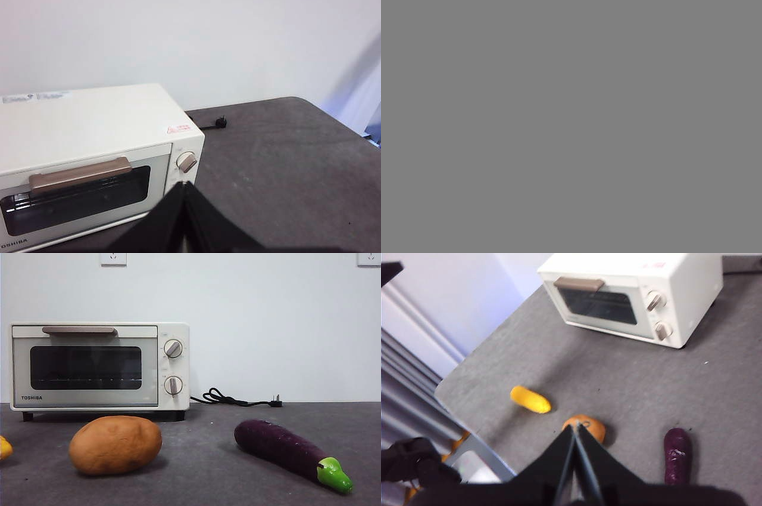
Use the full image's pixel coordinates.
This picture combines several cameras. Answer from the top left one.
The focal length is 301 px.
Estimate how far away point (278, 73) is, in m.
1.091
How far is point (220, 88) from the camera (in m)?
1.008
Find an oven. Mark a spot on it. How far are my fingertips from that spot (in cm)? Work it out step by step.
Where the fingertips would meet: at (185, 203), depth ≈ 12.3 cm
Oven: at (72, 161), depth ≈ 42.0 cm
Ahead = object depth − fingertip depth = 42.0 − 12.3 = 29.7 cm
Right of the fingertips ≈ -15.6 cm
Down from the fingertips ≈ 1.3 cm
Total distance = √(ahead² + right² + down²) = √(29.7² + (-15.6)² + 1.3²) = 33.6 cm
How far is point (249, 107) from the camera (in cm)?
107.7
